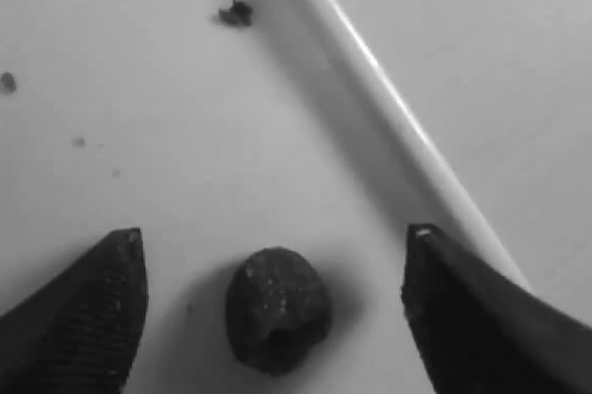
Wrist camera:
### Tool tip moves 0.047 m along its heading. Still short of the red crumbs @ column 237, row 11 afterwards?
Nope.

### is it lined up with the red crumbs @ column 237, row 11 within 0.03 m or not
Nope.

